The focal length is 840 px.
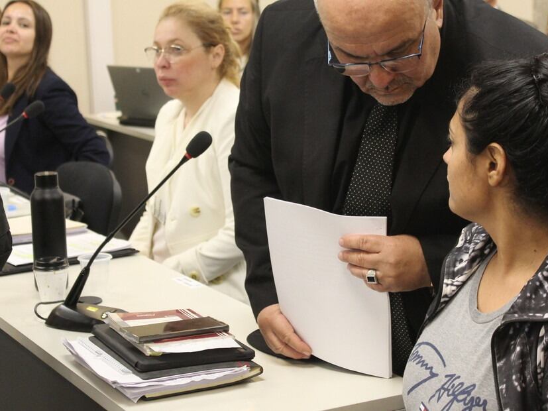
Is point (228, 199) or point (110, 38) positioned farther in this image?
point (110, 38)

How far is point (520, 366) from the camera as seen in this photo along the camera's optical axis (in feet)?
3.93

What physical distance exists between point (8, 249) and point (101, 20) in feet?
18.1

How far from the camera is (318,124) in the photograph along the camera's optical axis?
1.67m

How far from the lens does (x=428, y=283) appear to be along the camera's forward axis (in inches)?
60.9

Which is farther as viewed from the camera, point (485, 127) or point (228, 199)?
point (228, 199)

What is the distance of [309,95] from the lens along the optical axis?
1699mm

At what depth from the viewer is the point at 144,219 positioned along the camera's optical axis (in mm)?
3182

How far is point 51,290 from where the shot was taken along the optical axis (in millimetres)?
2140

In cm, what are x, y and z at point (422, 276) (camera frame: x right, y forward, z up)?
(27, 153, -13)

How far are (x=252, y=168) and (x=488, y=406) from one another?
0.82 meters

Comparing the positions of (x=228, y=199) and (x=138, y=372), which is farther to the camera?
(x=228, y=199)

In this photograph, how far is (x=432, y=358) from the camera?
1.38 metres

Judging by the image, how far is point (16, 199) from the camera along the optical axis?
10.7 ft

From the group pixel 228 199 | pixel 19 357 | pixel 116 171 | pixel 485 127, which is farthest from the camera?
pixel 116 171

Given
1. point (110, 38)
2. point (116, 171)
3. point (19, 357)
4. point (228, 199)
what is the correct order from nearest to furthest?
point (19, 357) < point (228, 199) < point (116, 171) < point (110, 38)

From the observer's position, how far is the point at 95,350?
1.68 metres

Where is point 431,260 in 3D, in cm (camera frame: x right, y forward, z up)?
(29, 153, -10)

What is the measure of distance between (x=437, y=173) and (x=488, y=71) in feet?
0.91

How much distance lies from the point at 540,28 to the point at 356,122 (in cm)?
573

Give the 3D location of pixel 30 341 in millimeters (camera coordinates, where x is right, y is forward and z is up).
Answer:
(-539, 1873, -301)

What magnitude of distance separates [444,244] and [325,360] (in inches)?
13.8

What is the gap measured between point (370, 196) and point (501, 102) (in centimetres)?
42
